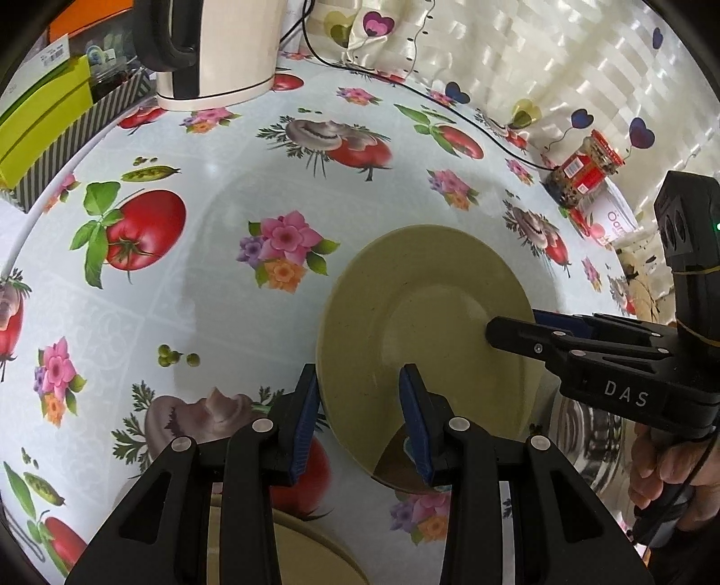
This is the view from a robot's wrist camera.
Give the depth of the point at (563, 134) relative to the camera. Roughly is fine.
About 31 centimetres

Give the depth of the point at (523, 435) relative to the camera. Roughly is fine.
About 16 centimetres

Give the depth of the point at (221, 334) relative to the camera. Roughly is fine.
About 13 centimetres

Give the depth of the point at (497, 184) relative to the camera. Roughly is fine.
About 27 centimetres

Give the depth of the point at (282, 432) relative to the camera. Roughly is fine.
About 7 centimetres

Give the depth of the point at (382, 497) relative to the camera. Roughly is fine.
About 12 centimetres

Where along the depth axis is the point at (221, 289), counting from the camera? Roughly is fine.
About 14 centimetres

